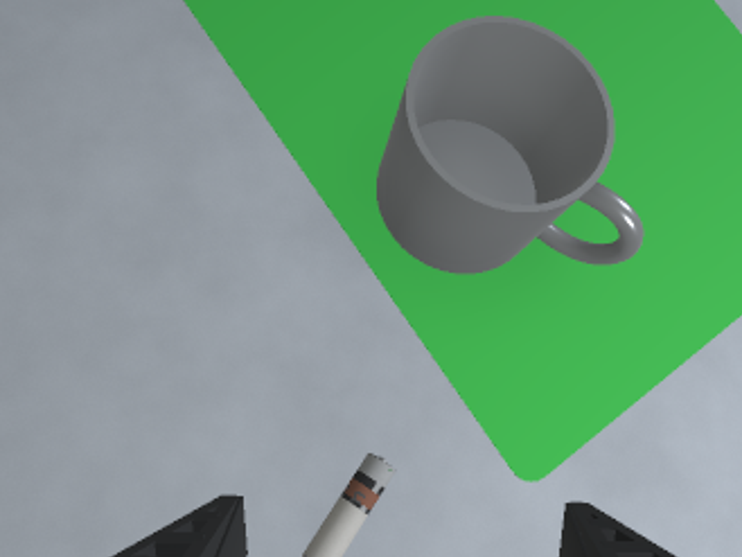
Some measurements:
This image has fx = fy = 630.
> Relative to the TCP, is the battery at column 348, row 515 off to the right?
Nope
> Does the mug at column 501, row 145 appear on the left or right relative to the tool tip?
The answer is right.
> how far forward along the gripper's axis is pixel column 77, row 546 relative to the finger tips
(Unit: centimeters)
8.0 centimeters more.
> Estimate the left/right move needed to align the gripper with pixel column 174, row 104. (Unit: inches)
Something like 4.5 inches to the left.
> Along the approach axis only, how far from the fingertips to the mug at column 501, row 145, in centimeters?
Approximately 21.5 centimeters.
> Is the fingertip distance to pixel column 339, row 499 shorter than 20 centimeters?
Yep
